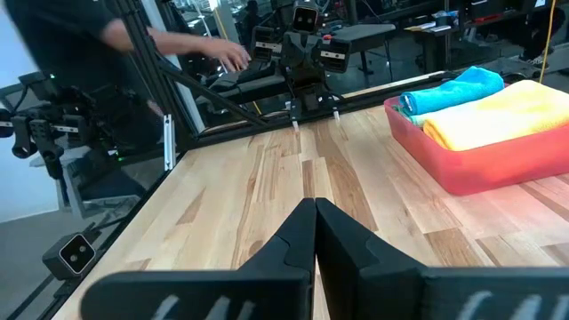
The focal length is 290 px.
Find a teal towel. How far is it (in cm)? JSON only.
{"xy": [478, 83], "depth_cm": 47.8}
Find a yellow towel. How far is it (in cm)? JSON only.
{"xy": [522, 111], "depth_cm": 36.9}
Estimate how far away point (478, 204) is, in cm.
33.9
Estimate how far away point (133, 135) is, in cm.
89.1
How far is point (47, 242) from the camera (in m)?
2.347
